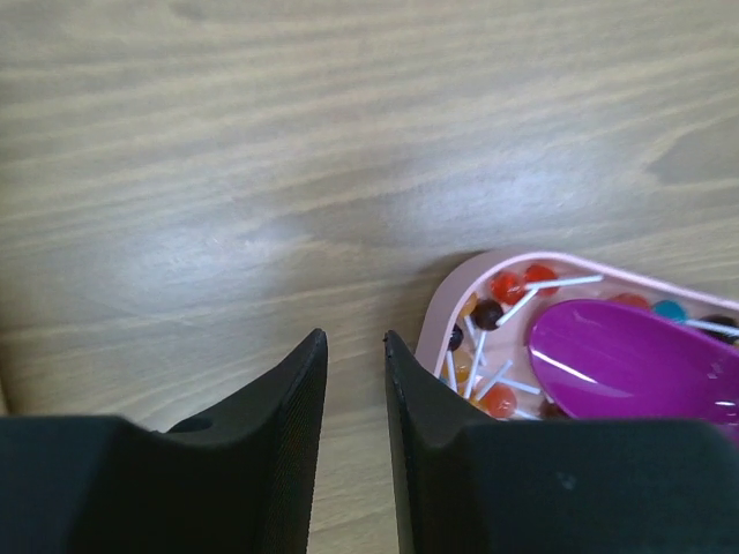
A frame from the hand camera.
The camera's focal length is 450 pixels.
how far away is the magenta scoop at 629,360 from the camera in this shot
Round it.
8 in.

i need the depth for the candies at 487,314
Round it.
8 in.

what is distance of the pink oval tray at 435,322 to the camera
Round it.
8 in.

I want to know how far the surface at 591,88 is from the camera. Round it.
8 in.

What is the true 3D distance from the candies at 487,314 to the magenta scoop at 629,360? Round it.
3 in.

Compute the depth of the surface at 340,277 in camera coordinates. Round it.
8 in.

